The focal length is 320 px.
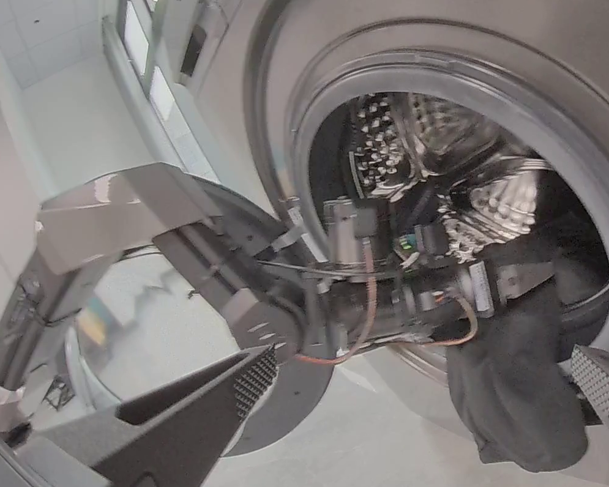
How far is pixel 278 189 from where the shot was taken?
0.390 meters

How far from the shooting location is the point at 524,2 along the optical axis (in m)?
0.081

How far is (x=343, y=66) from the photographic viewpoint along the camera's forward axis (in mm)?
182

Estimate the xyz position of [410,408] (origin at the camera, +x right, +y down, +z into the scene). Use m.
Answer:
(0.195, 0.350, 0.609)

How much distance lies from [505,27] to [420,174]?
0.501 meters

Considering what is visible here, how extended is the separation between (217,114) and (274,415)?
0.418m

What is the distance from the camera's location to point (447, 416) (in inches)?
18.67

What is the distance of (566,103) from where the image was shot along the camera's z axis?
94mm

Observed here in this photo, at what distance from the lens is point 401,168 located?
1.896ft

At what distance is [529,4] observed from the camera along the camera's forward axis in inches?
3.16

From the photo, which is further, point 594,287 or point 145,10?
point 145,10

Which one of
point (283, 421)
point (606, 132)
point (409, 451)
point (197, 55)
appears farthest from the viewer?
point (409, 451)

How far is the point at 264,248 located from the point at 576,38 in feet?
1.167

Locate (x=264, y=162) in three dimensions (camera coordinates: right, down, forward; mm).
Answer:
(-48, -91, 369)

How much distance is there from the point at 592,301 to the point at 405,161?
0.436 meters

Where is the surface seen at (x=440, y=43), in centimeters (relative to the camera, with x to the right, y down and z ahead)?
(6.1, -9.8, 12.6)

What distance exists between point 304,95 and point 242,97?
0.315 ft

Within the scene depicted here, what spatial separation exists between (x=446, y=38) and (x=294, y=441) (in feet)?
2.982

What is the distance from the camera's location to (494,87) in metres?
0.114

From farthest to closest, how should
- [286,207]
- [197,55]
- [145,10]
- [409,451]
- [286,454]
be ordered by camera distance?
[145,10] > [286,454] > [409,451] > [286,207] > [197,55]

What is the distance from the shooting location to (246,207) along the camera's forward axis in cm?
38.5

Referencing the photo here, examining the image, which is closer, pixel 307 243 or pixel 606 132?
pixel 606 132

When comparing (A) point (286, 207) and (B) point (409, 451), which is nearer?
(A) point (286, 207)
